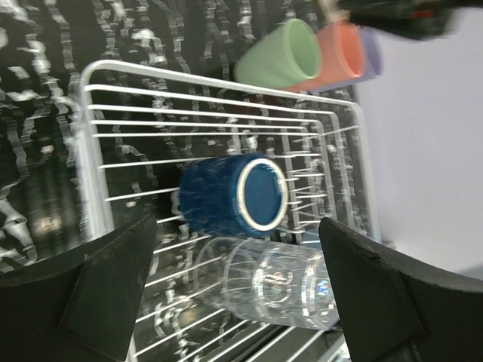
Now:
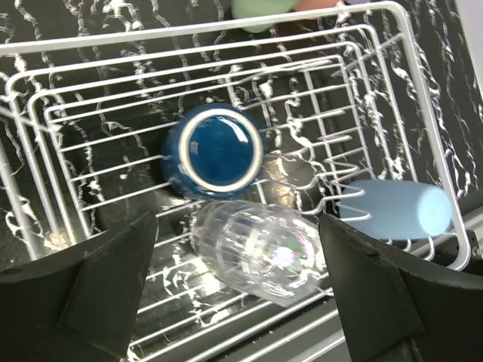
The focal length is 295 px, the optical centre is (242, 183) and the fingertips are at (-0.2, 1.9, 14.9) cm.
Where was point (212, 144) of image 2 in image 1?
[256, 187]
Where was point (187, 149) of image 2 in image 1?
[242, 189]
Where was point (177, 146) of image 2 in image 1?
[236, 185]
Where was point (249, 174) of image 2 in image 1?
[277, 219]
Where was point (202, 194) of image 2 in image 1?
[246, 231]
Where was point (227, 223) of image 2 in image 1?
[263, 257]
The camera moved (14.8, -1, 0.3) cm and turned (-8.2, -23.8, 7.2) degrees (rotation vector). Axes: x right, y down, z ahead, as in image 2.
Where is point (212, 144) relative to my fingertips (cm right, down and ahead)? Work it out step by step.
Same point in image 1: (256, 187)
Lens distortion: small
With the camera's turn undone = (256, 187) rotated by (8.2, 23.8, -7.2) degrees = (387, 131)
Shift in x = 387 - 212 = 175 px
Pixels from centre = 387 - 242 = 145 px
Depth = (focal length × move right - pixels from centre × move ahead) / shift = (295 × 14.8 - 145 × 0.3) / 175 = (4366 - 43.5) / 175 = 4322.5 / 175 = 24.7 cm
Right of the camera = (x - centre x) × depth / focal length = (212 - 242) × 24.7 / 295 = -2.5 cm
Down from the camera = (y - centre y) × depth / focal length = (144 - 183) × 24.7 / 295 = -3.3 cm
Offset = (right, down, depth) - fingertips = (-2.5, -3.3, 24.7) - (-0.2, 1.9, 14.9) = (-2.3, -5.2, 9.8) cm
Between the fingers? no
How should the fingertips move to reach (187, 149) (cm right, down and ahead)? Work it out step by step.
Same point in image 1: (242, 189)
Lens distortion: small
With the camera's turn undone = (242, 189) rotated by (8.2, 23.8, -7.2) degrees = (371, 136)
Shift in x = 371 - 187 = 184 px
Pixels from centre = 371 - 242 = 129 px
Depth = (focal length × move right - pixels from centre × move ahead) / shift = (295 × 14.8 - 129 × 0.3) / 184 = (4366 - 38.7) / 184 = 4327.3 / 184 = 23.5 cm
Right of the camera = (x - centre x) × depth / focal length = (187 - 242) × 23.5 / 295 = -4.4 cm
Down from the camera = (y - centre y) × depth / focal length = (149 - 183) × 23.5 / 295 = -2.7 cm
Offset = (right, down, depth) - fingertips = (-4.4, -2.7, 23.5) - (-0.2, 1.9, 14.9) = (-4.2, -4.6, 8.6) cm
Between the fingers? no
